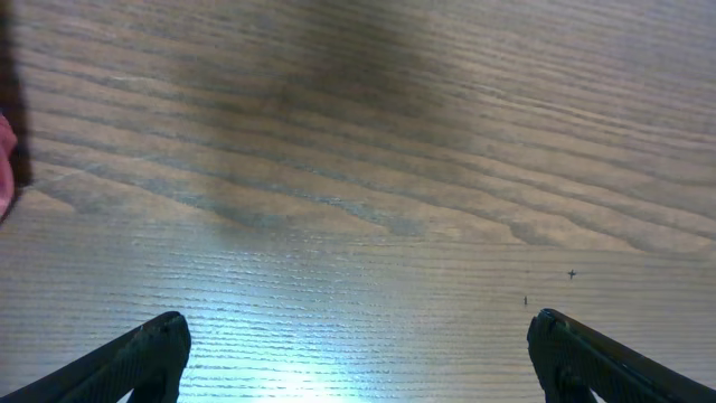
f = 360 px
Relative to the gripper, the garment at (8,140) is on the left.
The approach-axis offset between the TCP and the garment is 9 cm.
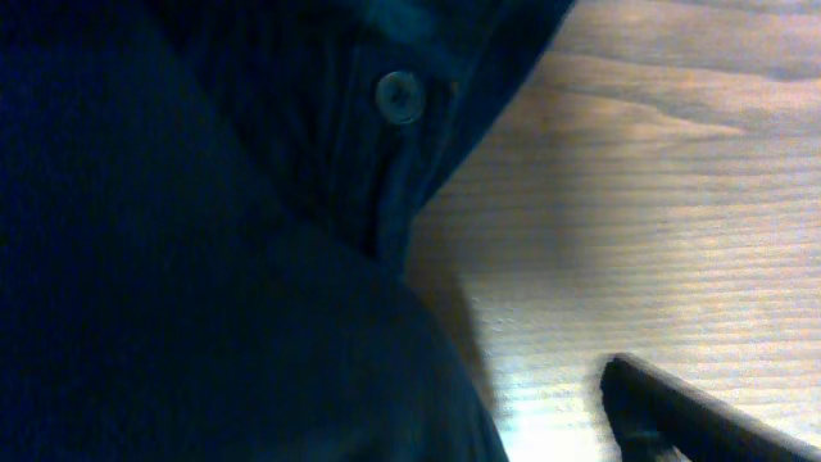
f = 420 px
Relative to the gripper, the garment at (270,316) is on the left.
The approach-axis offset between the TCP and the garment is 3 cm.
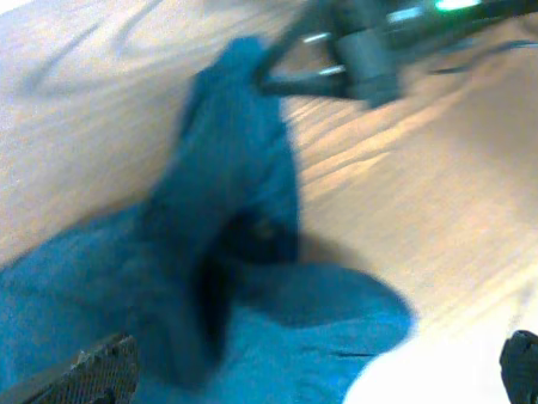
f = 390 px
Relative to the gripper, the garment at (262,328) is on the left.
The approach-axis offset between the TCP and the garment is 17 cm.
